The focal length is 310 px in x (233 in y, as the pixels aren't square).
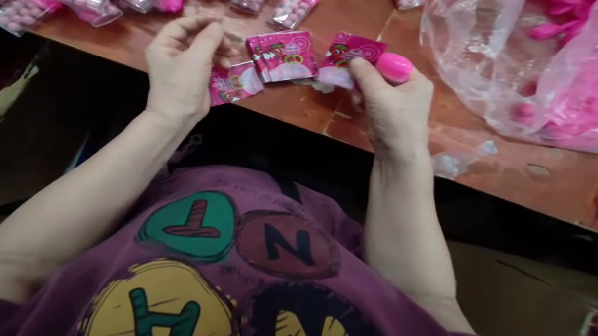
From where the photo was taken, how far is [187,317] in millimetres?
185

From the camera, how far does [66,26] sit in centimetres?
28.8

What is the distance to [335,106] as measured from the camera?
39.1cm

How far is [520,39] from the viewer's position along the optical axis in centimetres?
44.8

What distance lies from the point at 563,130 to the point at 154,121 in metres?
0.504

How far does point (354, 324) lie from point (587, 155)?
0.500 meters

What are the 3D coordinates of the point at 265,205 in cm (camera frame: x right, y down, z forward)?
(-3.5, 4.9, 32.5)

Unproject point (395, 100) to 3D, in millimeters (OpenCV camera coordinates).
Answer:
(90, -86, 302)

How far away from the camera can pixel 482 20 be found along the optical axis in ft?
1.344

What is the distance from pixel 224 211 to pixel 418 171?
0.190m

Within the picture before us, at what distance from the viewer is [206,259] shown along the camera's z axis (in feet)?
0.730

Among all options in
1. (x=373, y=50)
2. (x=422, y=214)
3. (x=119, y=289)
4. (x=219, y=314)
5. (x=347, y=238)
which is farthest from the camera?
(x=347, y=238)

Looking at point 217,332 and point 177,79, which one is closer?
point 217,332

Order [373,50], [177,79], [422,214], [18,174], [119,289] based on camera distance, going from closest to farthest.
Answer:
[119,289], [177,79], [373,50], [422,214], [18,174]

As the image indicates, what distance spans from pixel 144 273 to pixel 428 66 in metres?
0.424

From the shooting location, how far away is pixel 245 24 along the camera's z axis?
345 millimetres

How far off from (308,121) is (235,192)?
14.5 centimetres

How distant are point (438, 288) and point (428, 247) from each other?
50 millimetres

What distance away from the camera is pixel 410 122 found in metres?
0.308

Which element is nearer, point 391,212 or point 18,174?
point 391,212

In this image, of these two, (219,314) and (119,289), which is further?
(219,314)

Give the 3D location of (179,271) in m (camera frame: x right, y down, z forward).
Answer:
(-0.075, 0.083, 0.200)

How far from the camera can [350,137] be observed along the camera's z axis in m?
0.394
